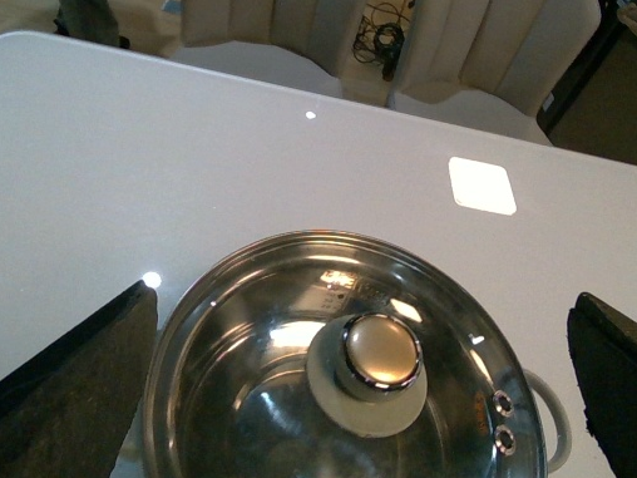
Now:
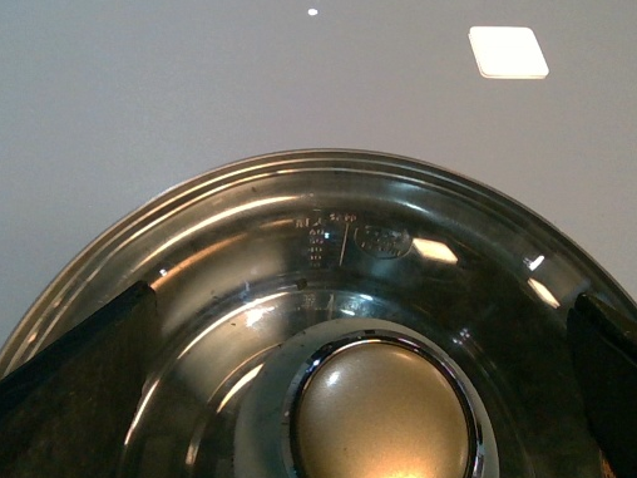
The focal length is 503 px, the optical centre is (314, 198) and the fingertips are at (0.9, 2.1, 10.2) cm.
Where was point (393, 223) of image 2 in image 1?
[380, 288]
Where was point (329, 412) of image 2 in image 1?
[359, 339]
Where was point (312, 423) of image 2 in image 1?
[352, 342]
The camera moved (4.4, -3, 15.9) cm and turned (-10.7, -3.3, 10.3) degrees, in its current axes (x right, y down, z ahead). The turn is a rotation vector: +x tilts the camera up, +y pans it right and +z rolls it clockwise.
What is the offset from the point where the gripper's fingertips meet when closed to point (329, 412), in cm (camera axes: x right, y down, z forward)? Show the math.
Same point in image 1: (359, 339)
Lens distortion: small
With the camera's turn undone = (359, 339) rotated by (10.7, 3.3, -10.3) degrees = (402, 230)
Parallax in y = 230 - 412 = -182 px
Pixels from centre = 230 - 198 = 32 px
Depth = (focal length × move down - pixels from centre × move ahead) / parallax = (503 × (-3) - 32 × 15.9) / (-182) = (-1509 - 508.8) / (-182) = -2017.8 / (-182) = 11.1 cm
Right of the camera = (x - centre x) × depth / focal length = (329 - 314) × 11.1 / 503 = 0.3 cm
Down from the camera = (y - centre y) × depth / focal length = (412 - 198) × 11.1 / 503 = 4.7 cm
From the fingertips = (right, down, depth) - fingertips = (0.3, 4.7, 11.1) - (0.9, 2.1, 10.2) = (-0.6, 2.6, 0.9) cm
Between the fingers? no
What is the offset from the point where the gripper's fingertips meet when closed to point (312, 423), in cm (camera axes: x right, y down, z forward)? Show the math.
Same point in image 1: (352, 342)
Lens distortion: small
With the camera's turn undone = (352, 342) rotated by (10.7, 3.3, -10.3) degrees = (396, 234)
Parallax in y = 234 - 423 = -189 px
Pixels from centre = 234 - 198 = 36 px
Depth = (focal length × move down - pixels from centre × move ahead) / parallax = (503 × (-3) - 36 × 15.9) / (-189) = (-1509 - 572.4) / (-189) = -2081.4 / (-189) = 11.0 cm
Right of the camera = (x - centre x) × depth / focal length = (312 - 314) × 11.0 / 503 = 0.0 cm
Down from the camera = (y - centre y) × depth / focal length = (423 - 198) × 11.0 / 503 = 4.9 cm
From the fingertips = (right, down, depth) - fingertips = (0.0, 4.9, 11.0) - (0.9, 2.1, 10.2) = (-0.9, 2.8, 0.8) cm
Between the fingers? no
